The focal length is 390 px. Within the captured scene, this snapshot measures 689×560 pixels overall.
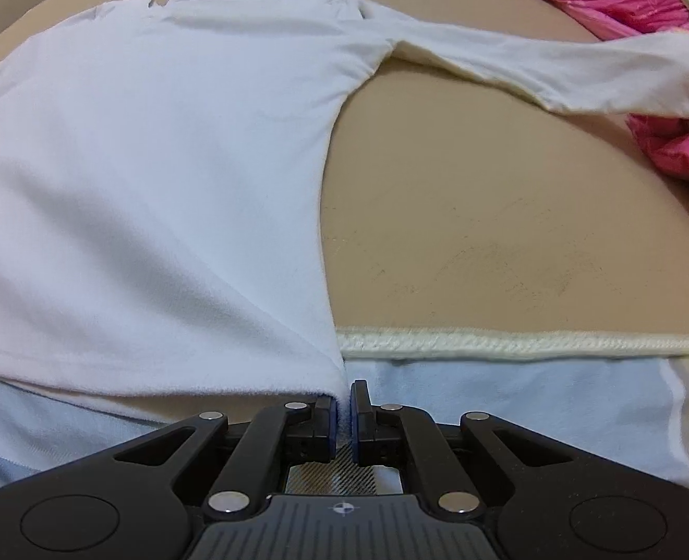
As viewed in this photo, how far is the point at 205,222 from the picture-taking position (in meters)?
0.189

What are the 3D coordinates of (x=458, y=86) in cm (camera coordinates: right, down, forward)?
(11.2, -19.5, 34.6)

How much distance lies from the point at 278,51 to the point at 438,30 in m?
0.191

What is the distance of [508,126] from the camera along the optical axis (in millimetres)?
323

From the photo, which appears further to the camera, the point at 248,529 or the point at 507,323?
the point at 507,323

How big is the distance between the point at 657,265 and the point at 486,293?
19.6 centimetres

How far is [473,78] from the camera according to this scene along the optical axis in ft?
1.154

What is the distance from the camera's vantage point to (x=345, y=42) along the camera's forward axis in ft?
1.046

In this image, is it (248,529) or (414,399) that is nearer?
(248,529)

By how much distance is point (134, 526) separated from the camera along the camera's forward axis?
4.6cm

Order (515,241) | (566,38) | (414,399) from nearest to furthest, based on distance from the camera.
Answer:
(414,399)
(515,241)
(566,38)

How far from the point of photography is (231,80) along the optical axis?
0.279 m

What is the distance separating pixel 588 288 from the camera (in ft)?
0.778

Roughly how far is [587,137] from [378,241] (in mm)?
297

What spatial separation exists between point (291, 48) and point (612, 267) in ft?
1.084

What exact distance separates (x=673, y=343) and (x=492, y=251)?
16.9 centimetres

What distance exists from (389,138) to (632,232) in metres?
0.232

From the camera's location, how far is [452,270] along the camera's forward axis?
0.232m

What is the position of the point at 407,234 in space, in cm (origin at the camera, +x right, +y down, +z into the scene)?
(4.0, -2.9, 24.4)

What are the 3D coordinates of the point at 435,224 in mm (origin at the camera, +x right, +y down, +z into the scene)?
(59, -37, 250)

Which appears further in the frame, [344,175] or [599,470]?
[344,175]

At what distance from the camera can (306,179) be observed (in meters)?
0.237

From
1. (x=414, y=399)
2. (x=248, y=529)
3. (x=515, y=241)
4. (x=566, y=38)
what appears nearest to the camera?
(x=248, y=529)
